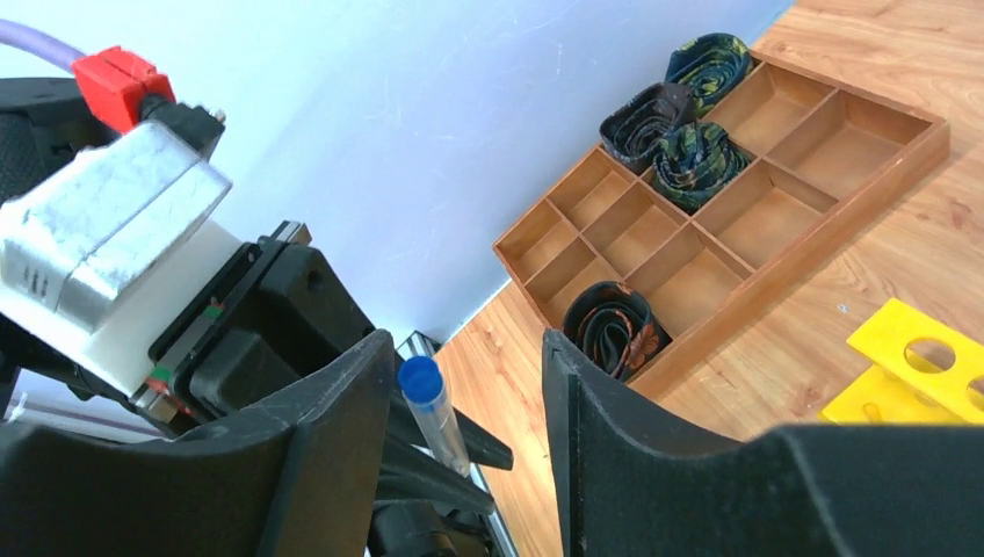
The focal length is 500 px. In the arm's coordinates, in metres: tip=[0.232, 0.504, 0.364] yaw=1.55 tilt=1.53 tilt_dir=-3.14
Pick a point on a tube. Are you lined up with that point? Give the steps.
Tube: pixel (56, 52)
Spot straight below the gripper: (747, 528)
Error right in the picture ~ -0.059 m
Error up in the picture ~ 0.059 m
Picture right, in the arm's axes = (cos(yaw), sin(yaw)) = (cos(1.55), sin(1.55)) = (0.021, 1.000)
Picture up, in the arm's axes = (-sin(yaw), cos(yaw)) = (-1.000, 0.021)
Move = error right * picture right + error up * picture up = -0.059 * (0.021, 1.000) + 0.059 * (-1.000, 0.021) = (-0.060, -0.058) m
Goal = tip + move = (0.232, 0.504) + (-0.060, -0.058) = (0.172, 0.446) m
Distance to move = sqrt((-0.060)**2 + (-0.058)**2) = 0.083 m
Lined up (within 0.02 m)? 0.083 >= 0.02, so no
